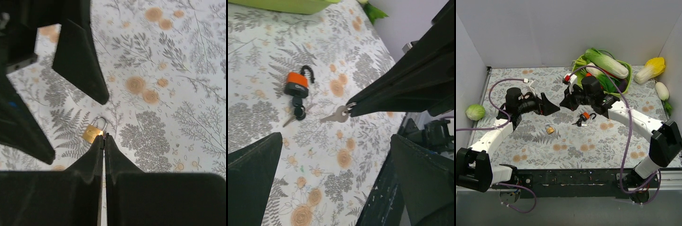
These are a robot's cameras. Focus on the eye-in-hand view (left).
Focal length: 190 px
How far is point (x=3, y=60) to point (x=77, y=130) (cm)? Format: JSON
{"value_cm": 24.4}
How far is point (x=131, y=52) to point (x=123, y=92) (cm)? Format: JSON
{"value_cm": 9.9}
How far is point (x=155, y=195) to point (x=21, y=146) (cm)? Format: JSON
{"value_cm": 11.9}
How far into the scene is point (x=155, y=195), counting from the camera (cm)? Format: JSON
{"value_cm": 3.2}
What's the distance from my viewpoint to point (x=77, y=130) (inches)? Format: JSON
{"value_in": 14.8}
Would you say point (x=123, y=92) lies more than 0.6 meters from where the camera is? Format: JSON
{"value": false}
